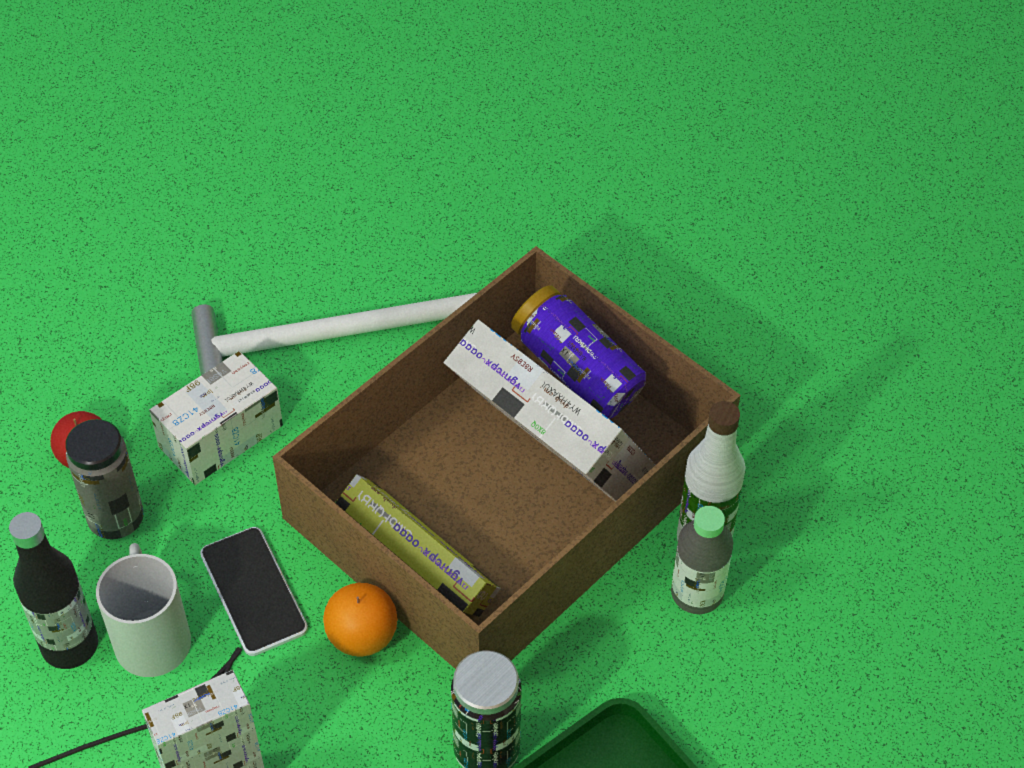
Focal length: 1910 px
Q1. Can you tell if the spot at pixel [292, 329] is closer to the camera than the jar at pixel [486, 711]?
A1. No.

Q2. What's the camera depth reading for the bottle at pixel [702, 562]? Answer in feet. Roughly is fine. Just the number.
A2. 6

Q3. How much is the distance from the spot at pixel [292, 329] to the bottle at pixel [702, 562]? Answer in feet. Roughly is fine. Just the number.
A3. 2

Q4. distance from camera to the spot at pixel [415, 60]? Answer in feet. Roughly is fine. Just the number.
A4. 8

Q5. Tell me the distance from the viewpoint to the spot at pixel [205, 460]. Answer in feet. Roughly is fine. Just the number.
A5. 7

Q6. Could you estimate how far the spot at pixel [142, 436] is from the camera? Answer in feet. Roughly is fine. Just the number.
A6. 7

